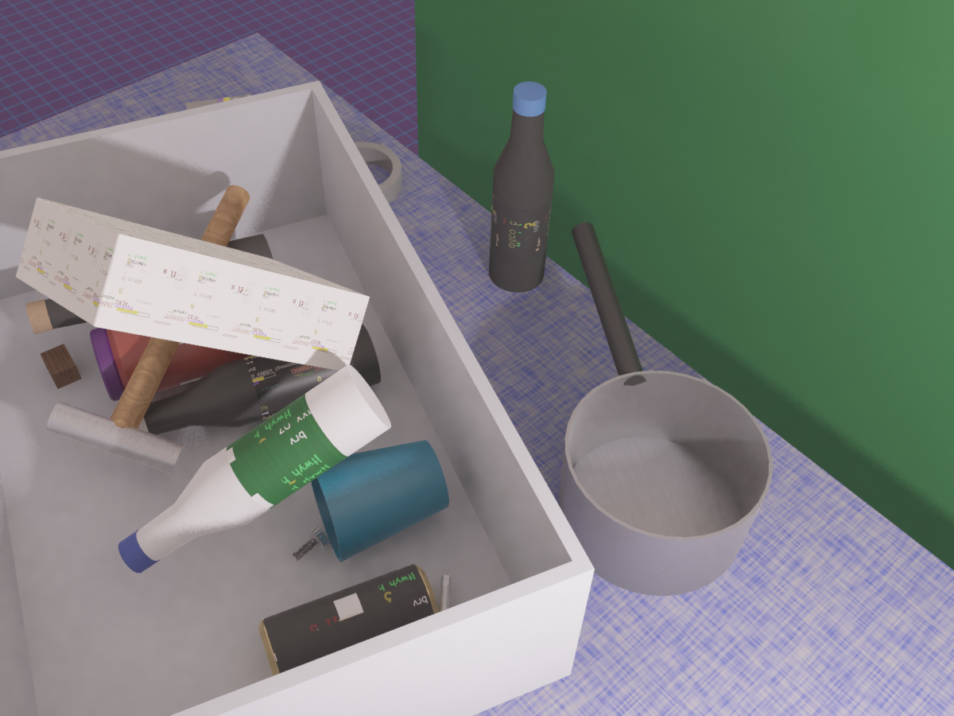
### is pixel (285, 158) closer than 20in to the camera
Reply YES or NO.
NO.

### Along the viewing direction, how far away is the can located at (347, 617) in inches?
~30.6in.

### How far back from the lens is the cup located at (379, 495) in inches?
~32.3in.

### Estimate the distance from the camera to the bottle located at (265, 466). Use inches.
~30.6in.

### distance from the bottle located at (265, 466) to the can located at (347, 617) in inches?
~5.2in.

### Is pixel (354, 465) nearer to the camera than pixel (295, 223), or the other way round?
Pixel (354, 465).

